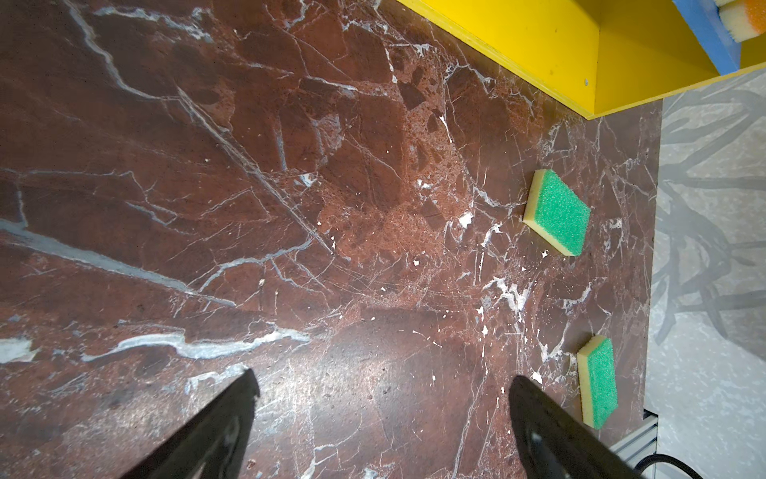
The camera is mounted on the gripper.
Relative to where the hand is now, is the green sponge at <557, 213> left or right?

right

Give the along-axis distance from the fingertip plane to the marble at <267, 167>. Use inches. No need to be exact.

5

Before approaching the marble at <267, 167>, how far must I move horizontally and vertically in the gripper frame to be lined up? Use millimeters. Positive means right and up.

[-81, 44]

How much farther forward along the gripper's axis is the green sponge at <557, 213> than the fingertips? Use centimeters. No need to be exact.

26

